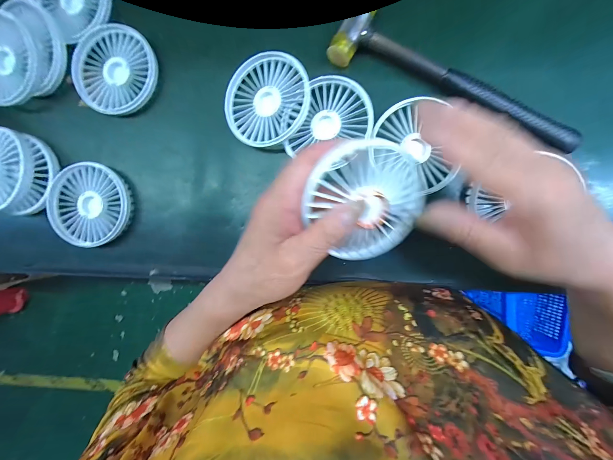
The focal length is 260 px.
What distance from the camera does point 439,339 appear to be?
0.587 ft

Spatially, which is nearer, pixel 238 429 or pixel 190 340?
pixel 238 429

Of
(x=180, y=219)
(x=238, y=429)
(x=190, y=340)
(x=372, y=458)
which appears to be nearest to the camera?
(x=372, y=458)

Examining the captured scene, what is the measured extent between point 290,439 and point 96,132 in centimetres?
36.2

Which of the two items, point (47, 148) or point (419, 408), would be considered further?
point (47, 148)

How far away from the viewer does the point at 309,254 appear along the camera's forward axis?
16.1 centimetres

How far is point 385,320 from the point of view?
19.3cm

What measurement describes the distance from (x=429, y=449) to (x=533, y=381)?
0.296 ft

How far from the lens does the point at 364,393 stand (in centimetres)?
14.6

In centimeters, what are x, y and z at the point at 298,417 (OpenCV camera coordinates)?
(-0.4, 10.3, 14.2)

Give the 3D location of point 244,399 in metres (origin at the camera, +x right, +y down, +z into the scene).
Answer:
(-0.037, 0.101, 0.154)

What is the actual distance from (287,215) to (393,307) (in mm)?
114

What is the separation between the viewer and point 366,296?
21.7cm

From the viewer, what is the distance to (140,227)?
288 mm

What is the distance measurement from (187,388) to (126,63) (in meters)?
0.33

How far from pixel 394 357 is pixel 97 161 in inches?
14.05

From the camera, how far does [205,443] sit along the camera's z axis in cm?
13.5

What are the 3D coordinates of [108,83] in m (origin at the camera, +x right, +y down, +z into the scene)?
(-0.214, -0.159, 0.279)

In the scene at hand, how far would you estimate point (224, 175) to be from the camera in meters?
0.28

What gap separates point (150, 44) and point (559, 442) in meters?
0.45

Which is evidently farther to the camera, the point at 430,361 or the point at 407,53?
the point at 407,53

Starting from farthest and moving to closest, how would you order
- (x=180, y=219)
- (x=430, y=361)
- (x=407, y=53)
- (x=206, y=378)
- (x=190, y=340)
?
(x=180, y=219) > (x=407, y=53) > (x=190, y=340) > (x=206, y=378) > (x=430, y=361)

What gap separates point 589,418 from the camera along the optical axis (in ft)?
0.48
